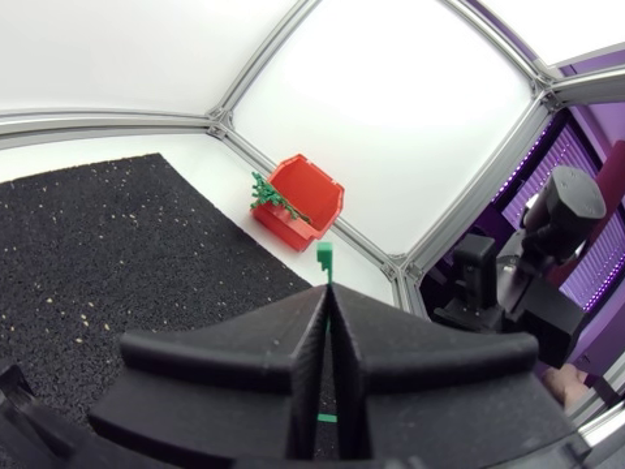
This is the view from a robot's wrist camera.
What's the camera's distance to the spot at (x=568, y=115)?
around 185.2 centimetres
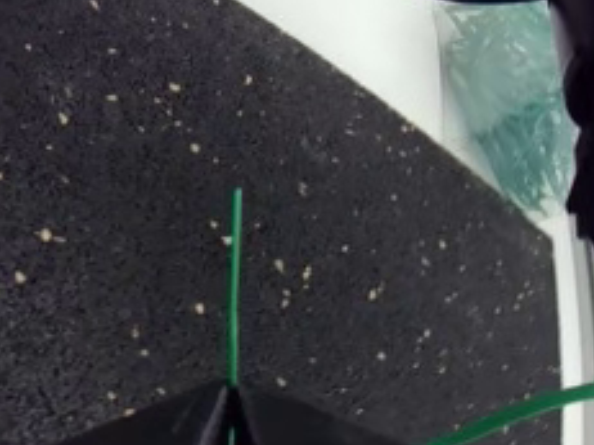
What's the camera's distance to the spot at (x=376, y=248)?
around 35.7 centimetres
